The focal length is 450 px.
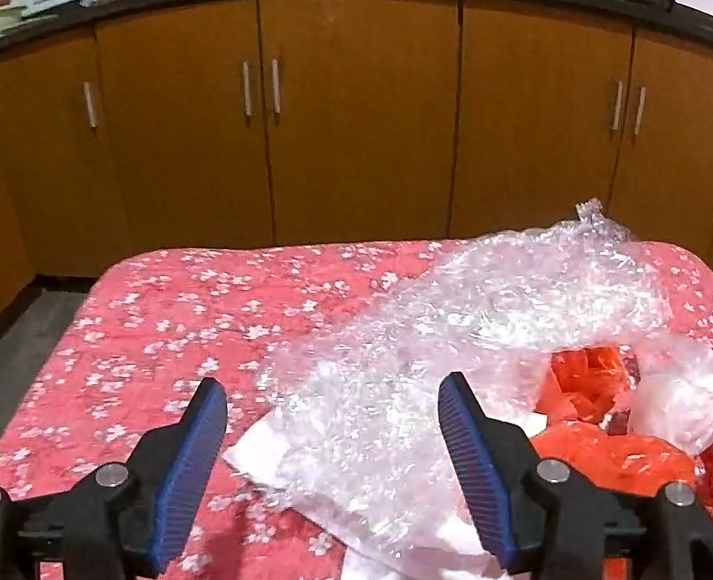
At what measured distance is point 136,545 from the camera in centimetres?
5.8

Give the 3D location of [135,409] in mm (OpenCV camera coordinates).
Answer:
(-120, 67, 221)

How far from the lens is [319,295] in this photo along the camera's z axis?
30.6cm

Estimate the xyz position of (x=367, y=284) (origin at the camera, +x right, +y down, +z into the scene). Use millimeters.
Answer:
(8, -4, 317)

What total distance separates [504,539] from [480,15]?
86.5 cm

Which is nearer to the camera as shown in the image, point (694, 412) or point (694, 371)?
point (694, 412)

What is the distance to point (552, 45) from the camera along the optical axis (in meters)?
0.722

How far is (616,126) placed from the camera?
797 mm

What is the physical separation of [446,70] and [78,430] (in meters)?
0.812

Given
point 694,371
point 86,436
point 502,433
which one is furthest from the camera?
point 86,436

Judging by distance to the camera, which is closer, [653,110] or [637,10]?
[637,10]

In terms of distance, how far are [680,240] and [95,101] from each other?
1.433m

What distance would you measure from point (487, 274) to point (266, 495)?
132mm

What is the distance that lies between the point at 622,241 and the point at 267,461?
0.182 meters

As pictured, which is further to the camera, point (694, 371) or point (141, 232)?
point (141, 232)

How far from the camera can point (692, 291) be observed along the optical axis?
0.997ft

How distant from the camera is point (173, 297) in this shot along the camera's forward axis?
297 millimetres

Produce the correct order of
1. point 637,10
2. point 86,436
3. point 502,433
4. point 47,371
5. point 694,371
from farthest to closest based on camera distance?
1. point 637,10
2. point 47,371
3. point 86,436
4. point 694,371
5. point 502,433

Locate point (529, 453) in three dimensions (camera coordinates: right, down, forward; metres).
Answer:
(0.035, 0.033, 0.082)

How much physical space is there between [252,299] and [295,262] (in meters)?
0.052

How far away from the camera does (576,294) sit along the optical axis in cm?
15.8

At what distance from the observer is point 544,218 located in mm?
933

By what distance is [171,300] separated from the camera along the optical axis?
0.296 m
